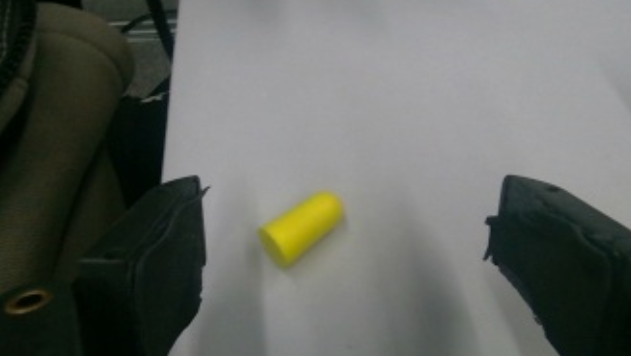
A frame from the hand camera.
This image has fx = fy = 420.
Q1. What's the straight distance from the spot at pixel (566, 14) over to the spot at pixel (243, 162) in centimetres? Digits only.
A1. 16.0

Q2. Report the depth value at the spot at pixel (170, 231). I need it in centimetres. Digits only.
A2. 7.4

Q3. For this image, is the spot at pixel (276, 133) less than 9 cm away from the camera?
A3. nope

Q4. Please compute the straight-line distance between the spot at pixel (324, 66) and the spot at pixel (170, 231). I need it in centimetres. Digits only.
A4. 10.5

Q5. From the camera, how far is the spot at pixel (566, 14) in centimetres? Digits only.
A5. 18.5

